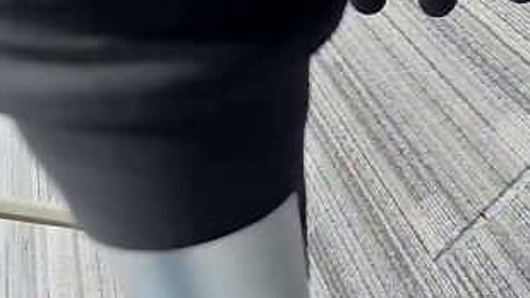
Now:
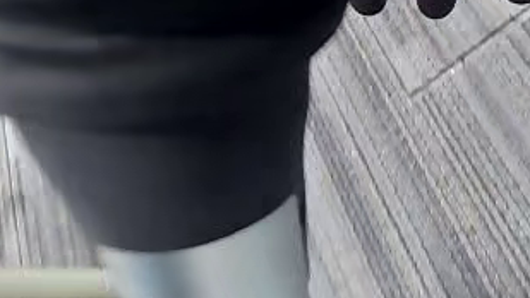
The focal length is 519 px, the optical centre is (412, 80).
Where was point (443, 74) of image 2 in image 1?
[465, 233]
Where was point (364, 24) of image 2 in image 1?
[379, 184]
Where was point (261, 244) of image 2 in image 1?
on the gripper
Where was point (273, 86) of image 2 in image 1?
on the gripper
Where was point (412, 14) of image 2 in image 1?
[430, 170]
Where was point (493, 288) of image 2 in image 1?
out of view
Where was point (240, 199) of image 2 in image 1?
on the gripper
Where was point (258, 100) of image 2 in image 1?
on the gripper
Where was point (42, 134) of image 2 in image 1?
on the gripper
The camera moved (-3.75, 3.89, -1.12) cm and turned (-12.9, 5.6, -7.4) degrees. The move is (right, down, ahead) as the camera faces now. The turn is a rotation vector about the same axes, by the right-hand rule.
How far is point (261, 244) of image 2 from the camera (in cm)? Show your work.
In image 1: it moves with the camera, so can't triangulate
Depth by eye: about 6.9 cm
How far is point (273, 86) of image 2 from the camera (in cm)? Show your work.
In image 1: it moves with the camera, so can't triangulate
Depth by eye: about 6.0 cm
